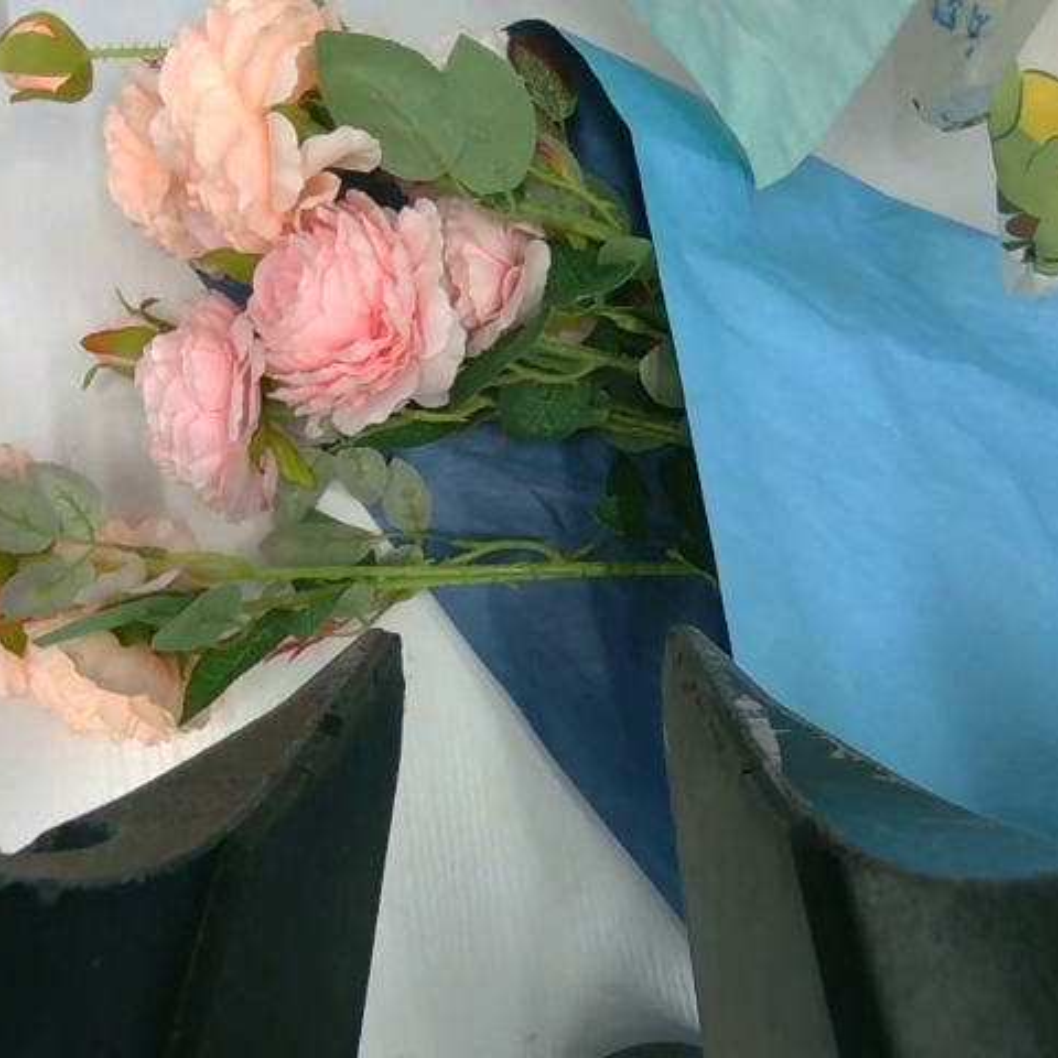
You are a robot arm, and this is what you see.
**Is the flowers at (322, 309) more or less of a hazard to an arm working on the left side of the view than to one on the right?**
more

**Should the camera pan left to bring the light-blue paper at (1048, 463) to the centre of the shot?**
no

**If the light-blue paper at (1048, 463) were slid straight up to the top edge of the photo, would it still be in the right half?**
yes

